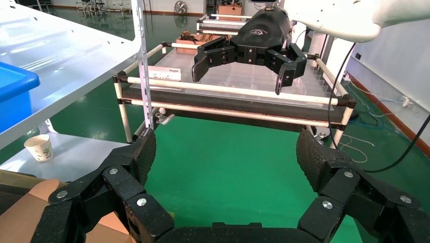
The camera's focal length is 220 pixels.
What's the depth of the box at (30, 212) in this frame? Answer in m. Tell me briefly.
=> I'd say 0.41 meters.
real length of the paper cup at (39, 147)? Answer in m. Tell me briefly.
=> It's about 0.09 meters long.
